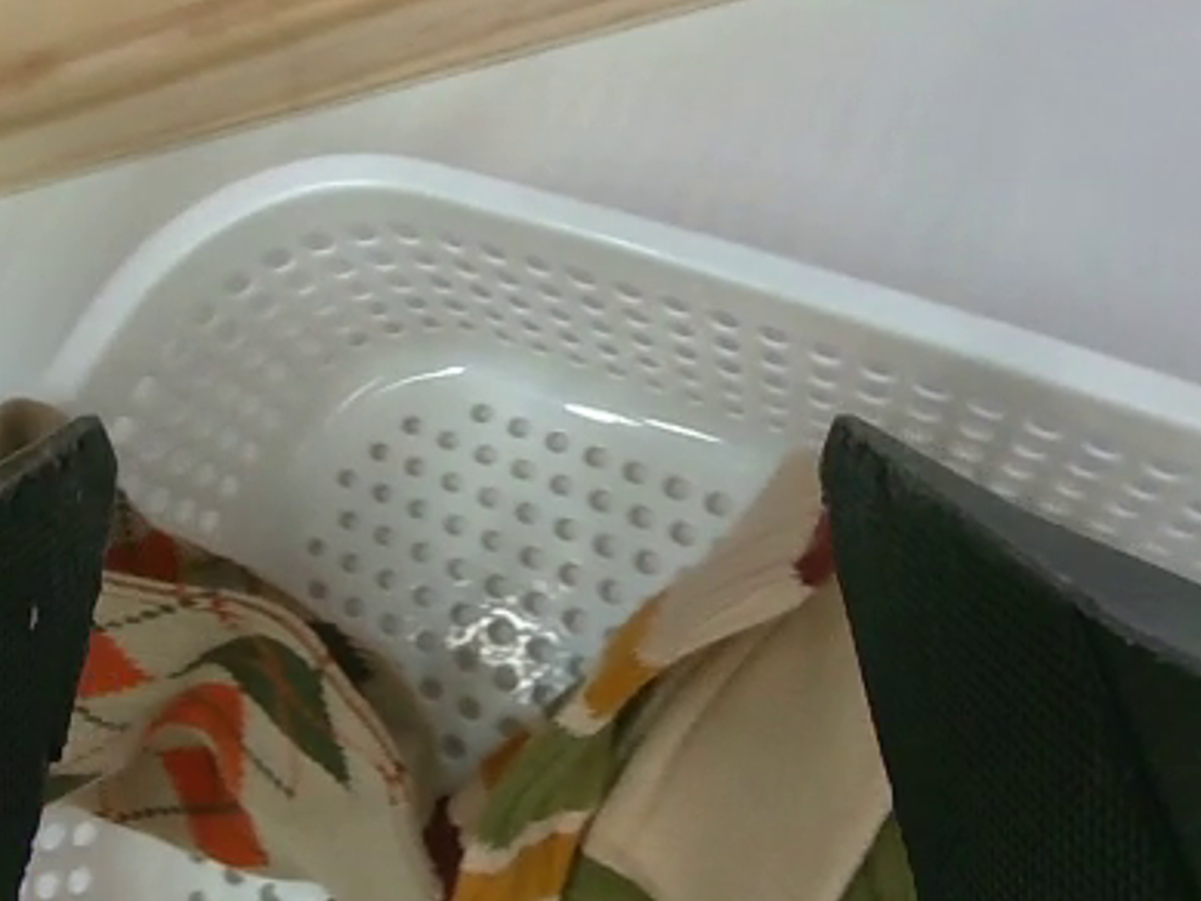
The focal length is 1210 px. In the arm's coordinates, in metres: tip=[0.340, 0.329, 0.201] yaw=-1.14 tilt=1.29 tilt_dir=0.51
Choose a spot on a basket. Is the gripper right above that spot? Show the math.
Basket: pixel (461, 402)
Where the gripper would land: (626, 602)
Gap right in the image ≈ -0.052 m
Gap up in the image ≈ 0.068 m
Image right, in the arm's axes = (cos(yaw), sin(yaw)) = (cos(-1.14), sin(-1.14)) = (0.418, -0.909)
Image up, in the arm's axes = (-sin(yaw), cos(yaw)) = (0.909, 0.418)
Move = gap right · image right + gap up · image up = -0.052 · (0.418, -0.909) + 0.068 · (0.909, 0.418) = (0.040, 0.076) m
Goal = tip + move = (0.340, 0.329) + (0.040, 0.076) = (0.380, 0.405) m
Length of the move = √(0.040² + 0.076²) = 0.086 m
Lined up (within 0.02 m)? 0.086 ≥ 0.02, so no
